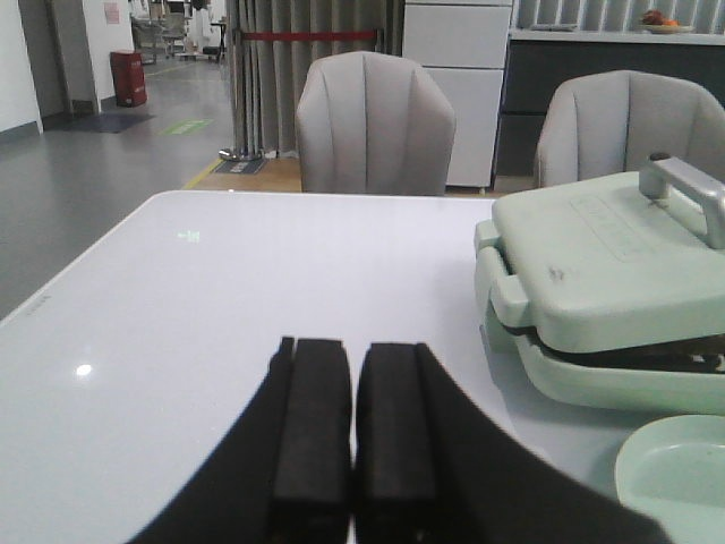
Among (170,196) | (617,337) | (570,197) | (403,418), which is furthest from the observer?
(170,196)

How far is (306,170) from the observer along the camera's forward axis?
1.635 m

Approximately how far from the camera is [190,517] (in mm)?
64

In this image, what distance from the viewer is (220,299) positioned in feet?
1.882

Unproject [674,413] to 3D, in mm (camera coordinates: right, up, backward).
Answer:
(219, -117, -394)

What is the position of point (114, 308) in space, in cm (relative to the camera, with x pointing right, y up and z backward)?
(-23.9, -6.0, -53.8)

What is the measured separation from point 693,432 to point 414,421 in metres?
0.381

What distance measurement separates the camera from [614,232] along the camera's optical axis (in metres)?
0.453

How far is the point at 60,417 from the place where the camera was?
0.406 meters

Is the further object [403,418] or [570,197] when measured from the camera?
[570,197]

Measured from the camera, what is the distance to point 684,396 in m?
0.383

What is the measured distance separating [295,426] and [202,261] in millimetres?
600

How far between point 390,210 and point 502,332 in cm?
40.8

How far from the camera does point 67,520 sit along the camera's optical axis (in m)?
0.326

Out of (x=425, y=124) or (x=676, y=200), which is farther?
(x=425, y=124)

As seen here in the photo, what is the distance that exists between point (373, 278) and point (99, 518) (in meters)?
0.370

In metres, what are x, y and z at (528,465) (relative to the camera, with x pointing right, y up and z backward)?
(0.022, -0.028, -0.073)

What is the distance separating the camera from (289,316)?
55.0 centimetres

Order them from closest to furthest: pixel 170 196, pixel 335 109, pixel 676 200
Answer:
pixel 676 200
pixel 170 196
pixel 335 109

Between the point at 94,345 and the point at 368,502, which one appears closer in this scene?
the point at 368,502

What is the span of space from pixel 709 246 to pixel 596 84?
41.79 inches

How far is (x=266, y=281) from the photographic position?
0.617 m

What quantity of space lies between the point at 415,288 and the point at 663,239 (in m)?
0.260
